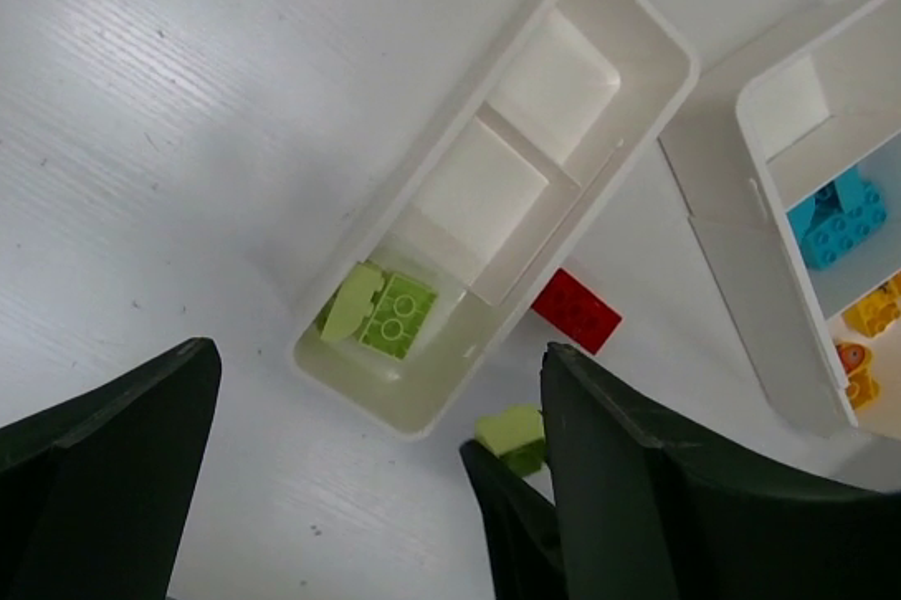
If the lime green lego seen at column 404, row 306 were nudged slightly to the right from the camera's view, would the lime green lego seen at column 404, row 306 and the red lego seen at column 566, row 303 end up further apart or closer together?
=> closer together
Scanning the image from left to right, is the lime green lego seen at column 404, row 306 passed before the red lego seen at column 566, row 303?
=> yes
